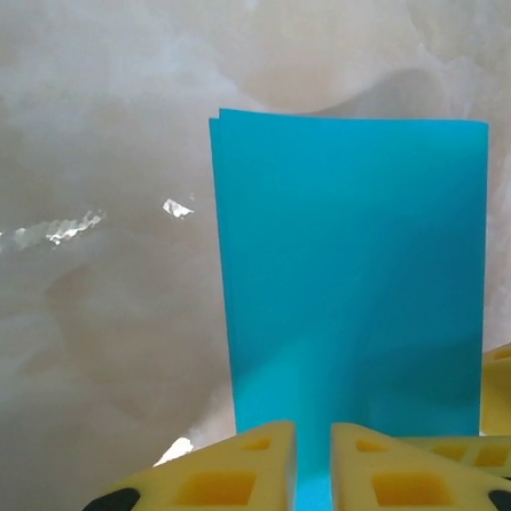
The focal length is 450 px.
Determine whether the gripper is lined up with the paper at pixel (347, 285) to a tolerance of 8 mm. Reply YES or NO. NO
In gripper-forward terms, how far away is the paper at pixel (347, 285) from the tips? 3.5 cm
